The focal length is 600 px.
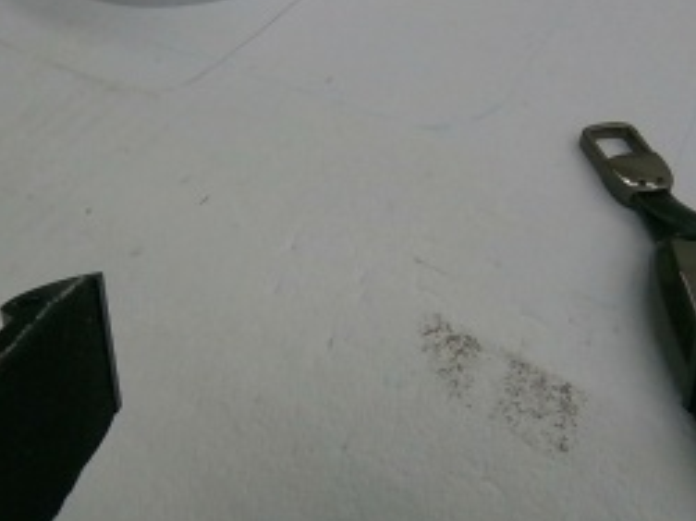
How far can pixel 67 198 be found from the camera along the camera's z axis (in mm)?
232

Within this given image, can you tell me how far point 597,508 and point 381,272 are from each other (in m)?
0.093

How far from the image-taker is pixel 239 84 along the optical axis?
0.904 ft

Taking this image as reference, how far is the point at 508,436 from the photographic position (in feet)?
0.538

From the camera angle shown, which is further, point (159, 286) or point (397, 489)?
point (159, 286)

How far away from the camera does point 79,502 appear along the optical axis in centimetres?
15.6

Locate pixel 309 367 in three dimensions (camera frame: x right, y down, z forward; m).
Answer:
(-0.012, 0.032, 0.180)

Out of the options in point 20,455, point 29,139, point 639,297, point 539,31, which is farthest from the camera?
point 539,31

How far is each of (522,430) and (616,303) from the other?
56 mm

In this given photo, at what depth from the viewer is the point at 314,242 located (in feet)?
0.696

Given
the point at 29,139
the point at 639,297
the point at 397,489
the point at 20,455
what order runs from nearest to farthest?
the point at 20,455 → the point at 397,489 → the point at 639,297 → the point at 29,139

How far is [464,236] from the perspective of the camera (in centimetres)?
21.1

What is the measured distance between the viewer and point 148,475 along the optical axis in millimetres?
161

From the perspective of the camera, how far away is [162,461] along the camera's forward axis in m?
0.163

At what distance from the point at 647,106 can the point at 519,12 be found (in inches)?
3.49

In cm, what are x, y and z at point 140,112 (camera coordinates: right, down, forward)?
(-9.2, -6.6, 26.5)

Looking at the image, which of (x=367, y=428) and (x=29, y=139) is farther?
(x=29, y=139)

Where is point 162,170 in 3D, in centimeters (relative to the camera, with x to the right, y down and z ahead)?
(-7.4, -3.6, 24.0)

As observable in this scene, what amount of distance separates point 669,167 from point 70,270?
22.2cm

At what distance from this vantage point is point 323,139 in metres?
0.247

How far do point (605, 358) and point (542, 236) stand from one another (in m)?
0.049

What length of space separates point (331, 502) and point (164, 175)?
0.475 ft
